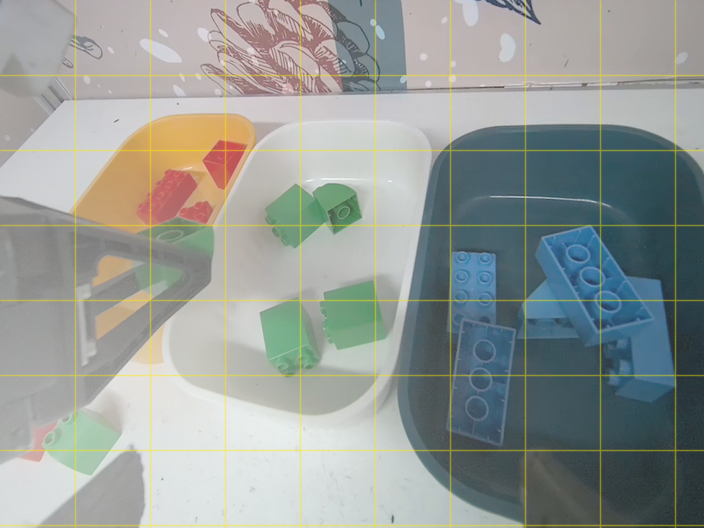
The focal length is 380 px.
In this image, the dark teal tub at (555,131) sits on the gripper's right.
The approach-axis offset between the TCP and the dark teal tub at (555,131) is 22.5 cm.
